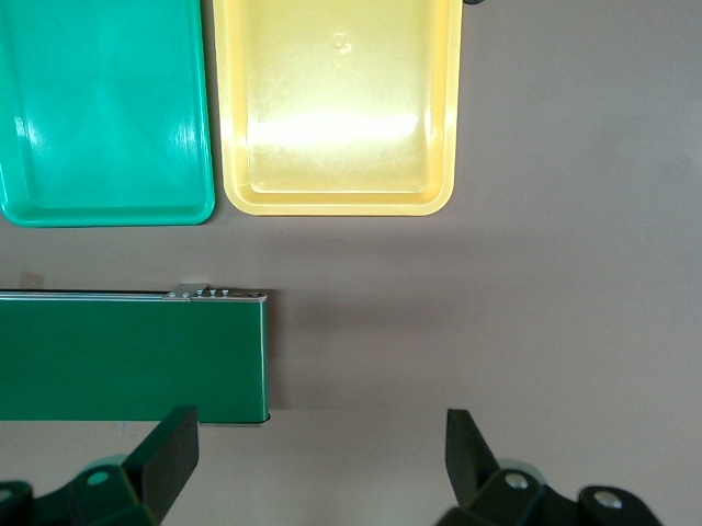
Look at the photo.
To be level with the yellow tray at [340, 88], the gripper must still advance 35.6 centimeters.
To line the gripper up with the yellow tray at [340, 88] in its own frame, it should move 0.1 centimeters left and 22.5 centimeters up.
